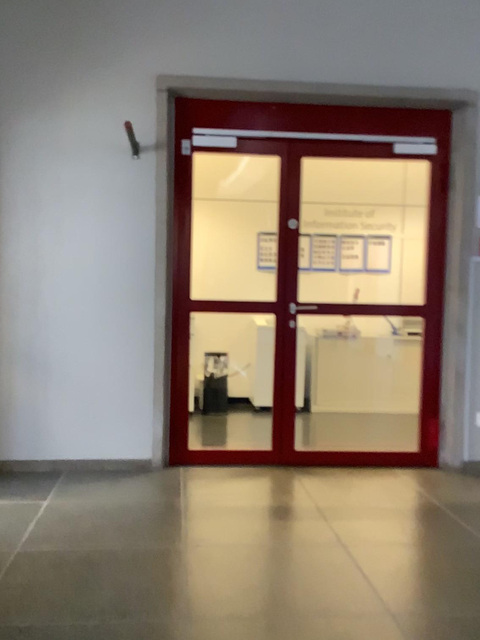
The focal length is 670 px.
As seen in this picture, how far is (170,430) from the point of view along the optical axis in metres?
4.29

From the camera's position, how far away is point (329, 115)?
4382mm

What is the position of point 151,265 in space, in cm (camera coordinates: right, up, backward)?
(-56, 35, -424)

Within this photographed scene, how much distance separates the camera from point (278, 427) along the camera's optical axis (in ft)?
14.7

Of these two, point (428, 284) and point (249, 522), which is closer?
point (249, 522)

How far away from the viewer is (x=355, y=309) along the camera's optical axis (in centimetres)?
452

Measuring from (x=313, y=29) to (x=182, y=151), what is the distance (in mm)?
1131

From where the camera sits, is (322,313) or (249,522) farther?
(322,313)

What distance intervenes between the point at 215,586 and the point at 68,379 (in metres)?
2.06

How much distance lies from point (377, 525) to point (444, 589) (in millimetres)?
710

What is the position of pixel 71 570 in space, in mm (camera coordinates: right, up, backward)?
(-666, -993, -2638)

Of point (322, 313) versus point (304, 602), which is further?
point (322, 313)

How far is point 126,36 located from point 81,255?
1.39m

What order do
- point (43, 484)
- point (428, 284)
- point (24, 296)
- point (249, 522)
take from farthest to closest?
1. point (428, 284)
2. point (24, 296)
3. point (43, 484)
4. point (249, 522)

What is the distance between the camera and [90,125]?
4.18 metres

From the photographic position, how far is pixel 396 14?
4340 millimetres

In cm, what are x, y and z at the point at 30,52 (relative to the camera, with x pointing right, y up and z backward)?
(-129, 164, -413)

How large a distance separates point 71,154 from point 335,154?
1.69m

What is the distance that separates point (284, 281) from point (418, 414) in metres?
1.32

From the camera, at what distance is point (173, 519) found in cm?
329

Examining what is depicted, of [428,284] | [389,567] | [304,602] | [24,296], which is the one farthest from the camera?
[428,284]

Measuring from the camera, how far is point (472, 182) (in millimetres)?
4453

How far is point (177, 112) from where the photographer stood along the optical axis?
4.24m
